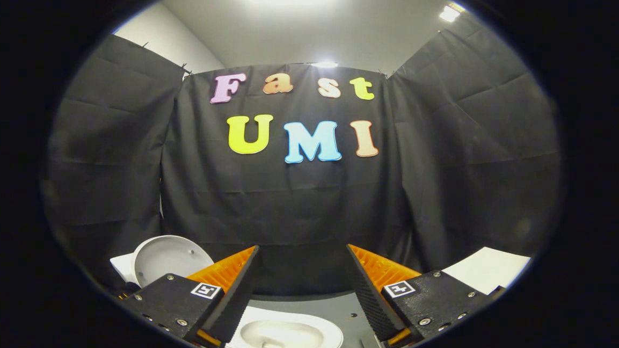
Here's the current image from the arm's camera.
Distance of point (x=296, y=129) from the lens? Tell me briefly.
I'd estimate 113 centimeters.
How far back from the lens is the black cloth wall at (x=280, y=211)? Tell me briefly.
It's about 101 centimeters away.
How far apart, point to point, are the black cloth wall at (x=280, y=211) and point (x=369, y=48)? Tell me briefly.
Around 309 centimeters.
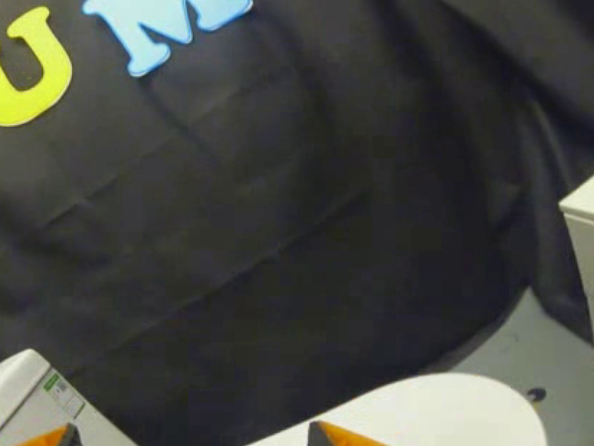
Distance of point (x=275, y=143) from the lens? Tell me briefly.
I'd estimate 107 centimeters.
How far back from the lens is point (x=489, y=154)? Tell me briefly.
It's about 115 centimeters away.
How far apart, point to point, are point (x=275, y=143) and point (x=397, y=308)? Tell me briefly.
Around 56 centimeters.
